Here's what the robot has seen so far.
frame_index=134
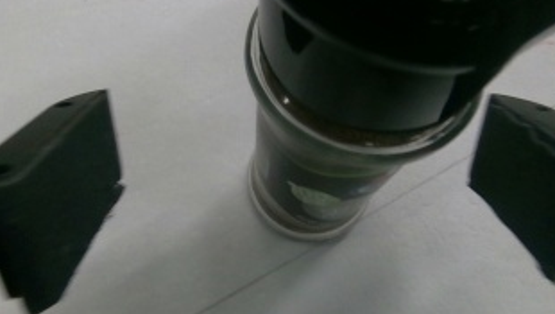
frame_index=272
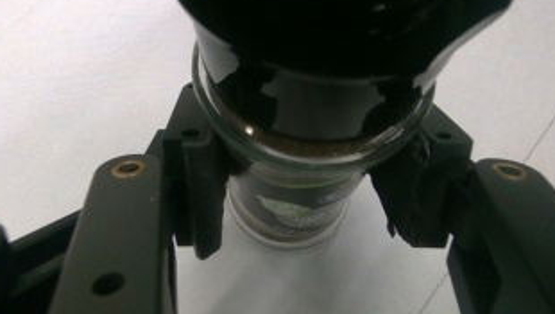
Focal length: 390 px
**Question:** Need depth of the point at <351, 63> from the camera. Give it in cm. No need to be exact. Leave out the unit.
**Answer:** 4

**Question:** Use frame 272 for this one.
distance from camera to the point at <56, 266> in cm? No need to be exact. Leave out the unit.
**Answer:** 4

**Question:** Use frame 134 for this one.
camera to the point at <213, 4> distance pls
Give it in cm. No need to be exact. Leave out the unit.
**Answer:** 17

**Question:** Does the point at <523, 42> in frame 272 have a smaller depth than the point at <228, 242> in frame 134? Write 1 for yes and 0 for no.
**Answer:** 0

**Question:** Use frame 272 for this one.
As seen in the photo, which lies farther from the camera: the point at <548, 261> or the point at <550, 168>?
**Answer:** point at <550, 168>

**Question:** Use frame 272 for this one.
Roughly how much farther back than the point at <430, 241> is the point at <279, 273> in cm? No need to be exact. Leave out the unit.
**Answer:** 6

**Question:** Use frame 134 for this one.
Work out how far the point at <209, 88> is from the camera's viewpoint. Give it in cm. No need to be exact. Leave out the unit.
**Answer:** 15

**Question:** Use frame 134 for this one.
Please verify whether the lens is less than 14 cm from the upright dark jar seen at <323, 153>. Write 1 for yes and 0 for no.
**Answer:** 1

